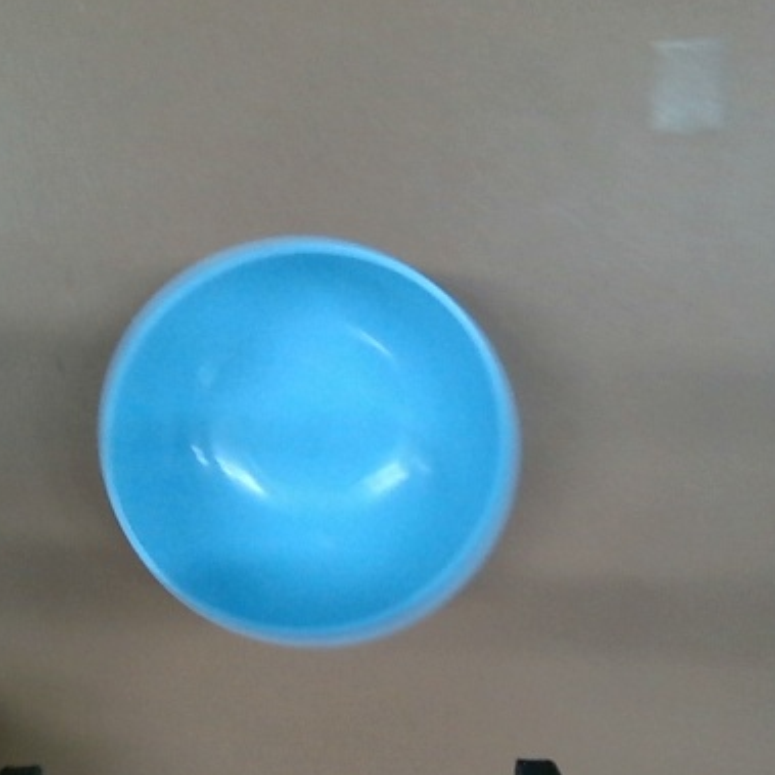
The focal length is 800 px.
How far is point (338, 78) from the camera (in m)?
0.28
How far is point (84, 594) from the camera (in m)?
0.33
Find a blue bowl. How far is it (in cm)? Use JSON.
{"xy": [311, 424], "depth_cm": 30.2}
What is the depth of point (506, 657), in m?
0.34
